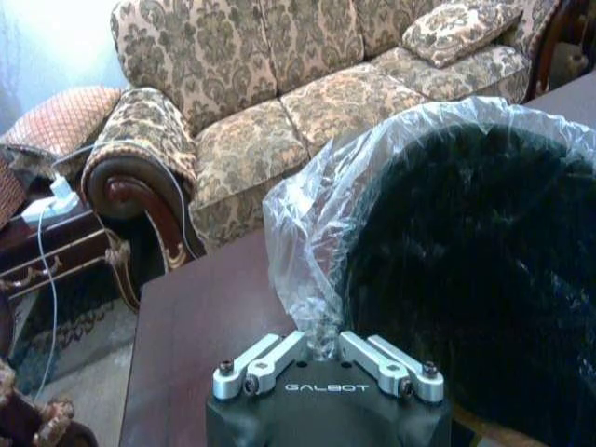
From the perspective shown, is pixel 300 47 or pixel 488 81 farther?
pixel 300 47

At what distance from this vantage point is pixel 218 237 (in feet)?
4.36

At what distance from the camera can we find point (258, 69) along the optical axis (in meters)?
1.68

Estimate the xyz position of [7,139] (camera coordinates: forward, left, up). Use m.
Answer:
(1.411, 1.382, 0.304)

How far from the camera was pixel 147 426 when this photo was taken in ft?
1.96

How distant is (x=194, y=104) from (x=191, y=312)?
1.14 metres

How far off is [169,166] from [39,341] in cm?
111.8

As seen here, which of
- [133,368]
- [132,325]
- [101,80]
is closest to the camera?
[133,368]

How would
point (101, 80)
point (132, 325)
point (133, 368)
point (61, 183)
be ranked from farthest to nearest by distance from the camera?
point (101, 80), point (132, 325), point (61, 183), point (133, 368)

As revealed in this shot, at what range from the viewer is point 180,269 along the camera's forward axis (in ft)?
2.91

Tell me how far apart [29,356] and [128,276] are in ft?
2.33

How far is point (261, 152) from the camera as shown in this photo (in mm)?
1342

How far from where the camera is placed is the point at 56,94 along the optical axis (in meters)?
1.77

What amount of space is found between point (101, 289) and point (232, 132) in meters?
1.00

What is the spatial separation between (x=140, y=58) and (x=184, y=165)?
56.5cm

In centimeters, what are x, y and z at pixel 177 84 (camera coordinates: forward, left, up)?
(160.3, 66.5, 56.5)

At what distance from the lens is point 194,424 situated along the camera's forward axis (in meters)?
0.58

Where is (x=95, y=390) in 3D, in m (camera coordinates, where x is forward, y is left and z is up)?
(1.341, 0.927, -0.555)

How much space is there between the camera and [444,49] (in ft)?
4.86

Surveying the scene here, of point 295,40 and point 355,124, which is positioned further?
point 295,40

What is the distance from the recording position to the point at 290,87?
68.46 inches

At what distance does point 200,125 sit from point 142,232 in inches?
22.43

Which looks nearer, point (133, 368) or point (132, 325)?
point (133, 368)
